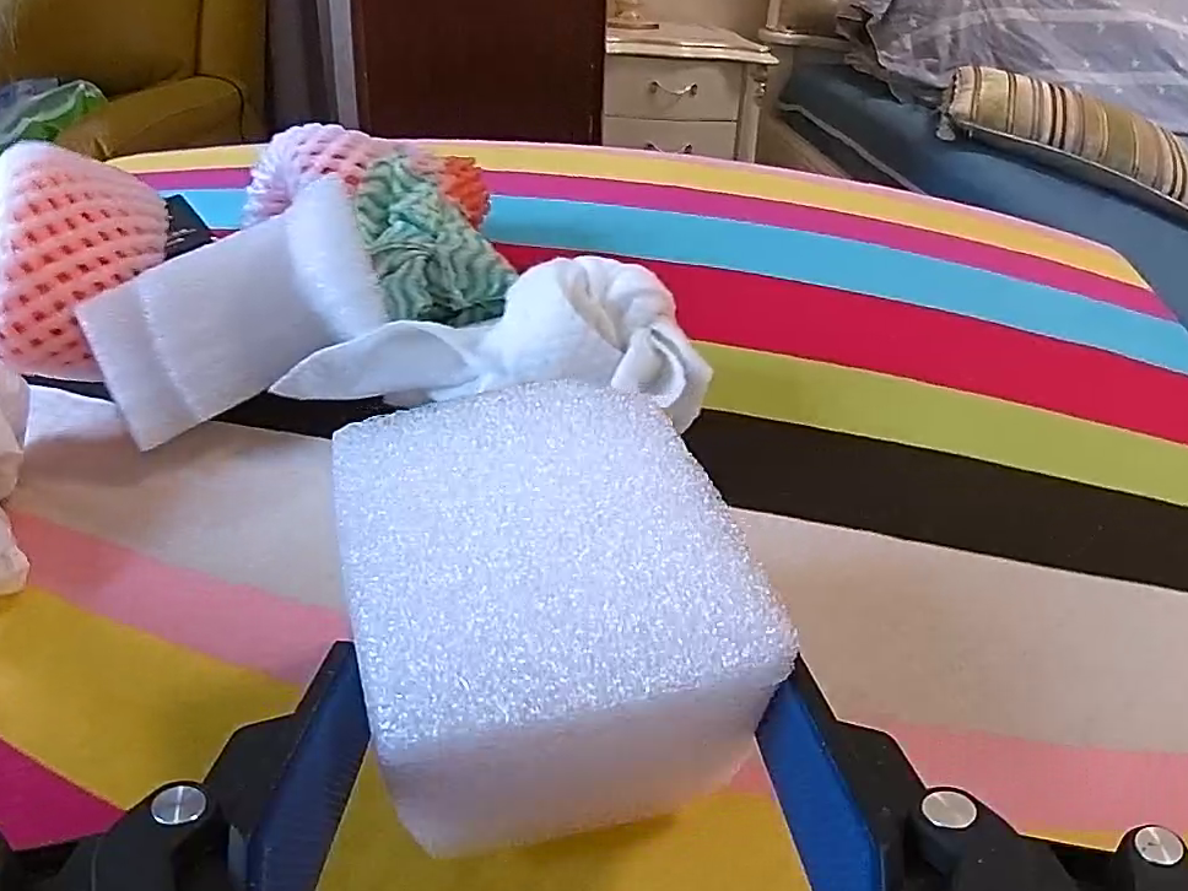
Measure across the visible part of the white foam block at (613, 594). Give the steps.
Physical size ≈ 6.1 cm
Edges: (358, 649), (754, 564)
Size in pixels = √((754 − 358)² + (649 − 564)²) = 405 px
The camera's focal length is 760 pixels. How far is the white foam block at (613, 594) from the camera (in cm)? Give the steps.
Distance = focal length × physical size ÷ size in pixels = 760 × 6.1 ÷ 405 = 11.4 cm
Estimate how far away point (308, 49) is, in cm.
154.2
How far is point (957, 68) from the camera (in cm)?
112.3
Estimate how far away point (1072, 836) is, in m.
0.124
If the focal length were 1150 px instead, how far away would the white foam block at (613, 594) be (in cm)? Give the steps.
Distance = focal length × physical size ÷ size in pixels = 1150 × 6.1 ÷ 405 = 17.3 cm
